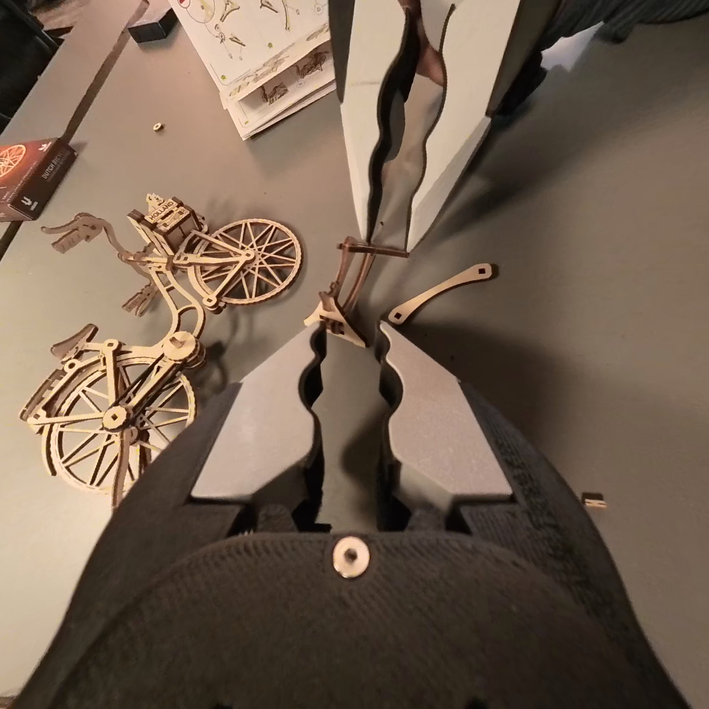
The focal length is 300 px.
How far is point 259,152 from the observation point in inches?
9.35

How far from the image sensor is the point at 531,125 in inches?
6.87

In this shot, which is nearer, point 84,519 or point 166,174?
point 84,519

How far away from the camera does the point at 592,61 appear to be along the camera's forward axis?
17.7 cm

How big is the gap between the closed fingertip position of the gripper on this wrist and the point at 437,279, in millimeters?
51

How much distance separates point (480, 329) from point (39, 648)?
274mm

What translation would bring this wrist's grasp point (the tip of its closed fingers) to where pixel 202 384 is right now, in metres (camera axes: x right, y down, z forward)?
(-0.092, 0.033, 0.026)

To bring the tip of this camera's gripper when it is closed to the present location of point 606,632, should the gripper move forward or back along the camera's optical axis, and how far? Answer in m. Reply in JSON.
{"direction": "back", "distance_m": 0.107}

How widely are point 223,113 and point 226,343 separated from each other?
23.3cm

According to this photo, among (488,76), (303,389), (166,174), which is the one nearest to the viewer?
(303,389)

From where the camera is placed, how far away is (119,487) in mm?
125

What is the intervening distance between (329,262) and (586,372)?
14.2cm

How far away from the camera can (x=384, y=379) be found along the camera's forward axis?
11.0cm

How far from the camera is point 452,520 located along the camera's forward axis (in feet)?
0.210

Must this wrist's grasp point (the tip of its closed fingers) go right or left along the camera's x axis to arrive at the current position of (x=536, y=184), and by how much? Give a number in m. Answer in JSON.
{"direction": "right", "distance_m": 0.099}

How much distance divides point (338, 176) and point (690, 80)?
0.195 metres

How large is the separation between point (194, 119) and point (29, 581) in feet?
1.212

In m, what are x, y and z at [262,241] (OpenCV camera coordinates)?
(-0.062, -0.076, 0.200)

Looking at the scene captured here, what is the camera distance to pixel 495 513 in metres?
0.061

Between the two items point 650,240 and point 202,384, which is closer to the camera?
point 650,240

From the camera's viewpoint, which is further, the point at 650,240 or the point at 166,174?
the point at 166,174

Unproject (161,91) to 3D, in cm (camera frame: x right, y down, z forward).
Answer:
(-20.8, -28.2, 31.9)

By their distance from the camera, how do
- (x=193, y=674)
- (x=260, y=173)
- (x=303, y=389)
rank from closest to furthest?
(x=193, y=674)
(x=303, y=389)
(x=260, y=173)

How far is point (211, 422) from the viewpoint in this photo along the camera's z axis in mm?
80

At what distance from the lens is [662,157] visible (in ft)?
0.481

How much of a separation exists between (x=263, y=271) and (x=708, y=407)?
0.724 feet

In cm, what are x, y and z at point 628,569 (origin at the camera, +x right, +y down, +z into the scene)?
(9.5, 7.4, 10.3)
